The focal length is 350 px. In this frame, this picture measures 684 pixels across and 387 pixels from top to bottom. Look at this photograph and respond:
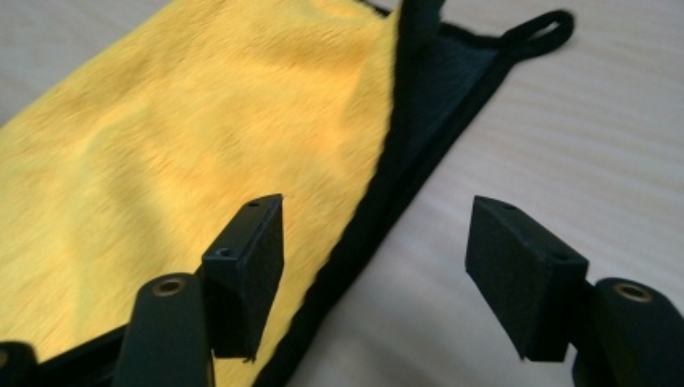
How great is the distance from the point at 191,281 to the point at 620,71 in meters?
0.22

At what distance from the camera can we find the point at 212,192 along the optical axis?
0.15 m

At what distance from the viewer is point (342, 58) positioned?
0.19 meters

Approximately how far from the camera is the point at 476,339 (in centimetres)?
12.0

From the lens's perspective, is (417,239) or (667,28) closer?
(417,239)

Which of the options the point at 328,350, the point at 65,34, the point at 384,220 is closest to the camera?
the point at 328,350

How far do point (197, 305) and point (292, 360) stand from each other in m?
0.07

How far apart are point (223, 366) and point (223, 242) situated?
0.06 m

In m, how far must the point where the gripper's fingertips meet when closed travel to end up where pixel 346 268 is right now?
0.03

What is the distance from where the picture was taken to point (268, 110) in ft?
0.58

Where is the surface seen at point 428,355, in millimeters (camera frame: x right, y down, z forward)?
(30, 55, 119)

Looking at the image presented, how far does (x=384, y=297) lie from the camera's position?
0.13 meters

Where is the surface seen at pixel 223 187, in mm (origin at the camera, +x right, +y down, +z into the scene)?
(-52, -2, 156)

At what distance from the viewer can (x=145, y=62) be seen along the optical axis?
0.20 m

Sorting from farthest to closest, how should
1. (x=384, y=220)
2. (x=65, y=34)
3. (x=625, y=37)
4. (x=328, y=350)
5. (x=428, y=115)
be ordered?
(x=65, y=34), (x=625, y=37), (x=428, y=115), (x=384, y=220), (x=328, y=350)

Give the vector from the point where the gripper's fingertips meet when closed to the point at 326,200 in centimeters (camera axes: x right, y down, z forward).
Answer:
(-1.5, -0.3, 3.9)

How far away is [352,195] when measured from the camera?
15.2cm

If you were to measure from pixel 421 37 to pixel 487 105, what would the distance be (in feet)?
0.18

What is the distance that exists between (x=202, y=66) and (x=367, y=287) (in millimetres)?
150

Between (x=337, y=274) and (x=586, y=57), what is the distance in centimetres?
17.9

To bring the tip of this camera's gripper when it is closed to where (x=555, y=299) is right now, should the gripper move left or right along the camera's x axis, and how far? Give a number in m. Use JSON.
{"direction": "right", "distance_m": 0.033}

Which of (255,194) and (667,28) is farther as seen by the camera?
(667,28)

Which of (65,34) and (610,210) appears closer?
(610,210)

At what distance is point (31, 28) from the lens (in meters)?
0.24

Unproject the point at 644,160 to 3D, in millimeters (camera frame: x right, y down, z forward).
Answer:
(132, -14, 152)

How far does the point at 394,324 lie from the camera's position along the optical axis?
0.12 metres

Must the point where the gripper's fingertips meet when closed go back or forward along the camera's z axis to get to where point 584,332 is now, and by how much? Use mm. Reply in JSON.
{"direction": "back", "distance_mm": 46}
